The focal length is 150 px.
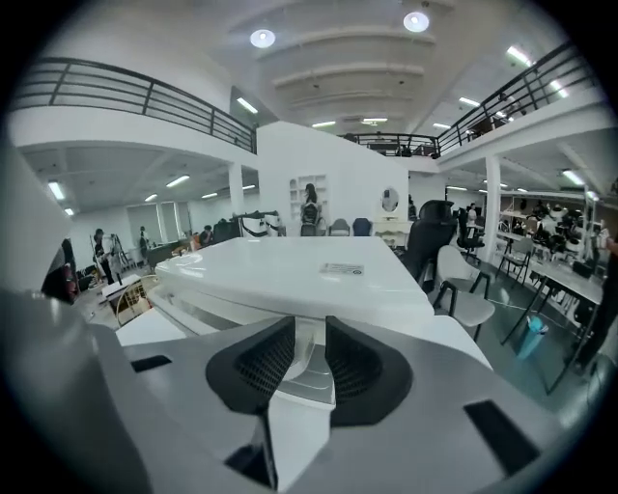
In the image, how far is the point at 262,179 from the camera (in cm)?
337.0

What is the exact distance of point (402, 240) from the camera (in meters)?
3.033

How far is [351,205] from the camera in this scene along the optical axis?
3.281 m

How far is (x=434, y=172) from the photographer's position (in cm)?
346.7

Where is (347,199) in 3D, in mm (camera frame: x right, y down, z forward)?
(864, -1098, 3253)

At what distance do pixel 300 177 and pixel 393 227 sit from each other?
7.823 feet

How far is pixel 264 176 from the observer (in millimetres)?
3336

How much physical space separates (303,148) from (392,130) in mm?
4393

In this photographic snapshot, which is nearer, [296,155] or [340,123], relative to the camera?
[296,155]

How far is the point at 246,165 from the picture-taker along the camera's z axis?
3074 millimetres

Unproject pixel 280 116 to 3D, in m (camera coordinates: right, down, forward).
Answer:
(-1.010, -4.488, 4.004)

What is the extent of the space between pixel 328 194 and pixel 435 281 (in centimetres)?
282.6

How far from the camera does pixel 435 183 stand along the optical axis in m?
3.773

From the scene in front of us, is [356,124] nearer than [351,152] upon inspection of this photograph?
No

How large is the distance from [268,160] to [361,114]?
453.5 centimetres

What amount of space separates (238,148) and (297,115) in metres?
3.932

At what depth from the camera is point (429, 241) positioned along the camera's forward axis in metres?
0.916

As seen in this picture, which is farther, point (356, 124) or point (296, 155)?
point (356, 124)

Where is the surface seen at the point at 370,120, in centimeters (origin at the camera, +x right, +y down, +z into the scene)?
(245.3, -514.2, 459.8)

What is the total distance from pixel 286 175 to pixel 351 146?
165.3 centimetres

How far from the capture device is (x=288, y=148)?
3066mm
